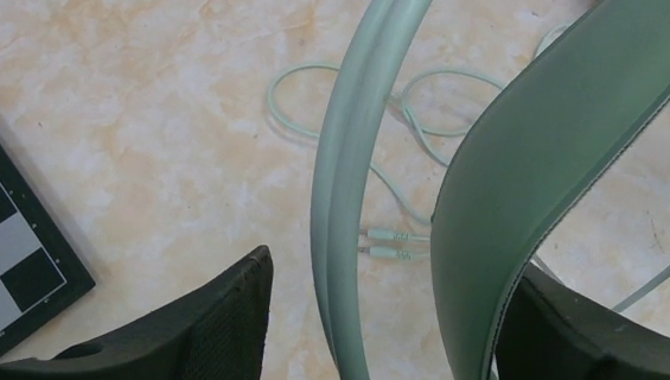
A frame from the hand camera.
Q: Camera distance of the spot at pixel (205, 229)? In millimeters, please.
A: 423
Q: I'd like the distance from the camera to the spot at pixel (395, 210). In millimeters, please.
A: 419
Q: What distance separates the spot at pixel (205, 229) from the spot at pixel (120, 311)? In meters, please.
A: 0.087
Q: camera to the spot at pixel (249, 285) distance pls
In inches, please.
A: 4.7
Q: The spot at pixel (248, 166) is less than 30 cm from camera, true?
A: No.
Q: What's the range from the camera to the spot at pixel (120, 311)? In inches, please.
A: 16.0
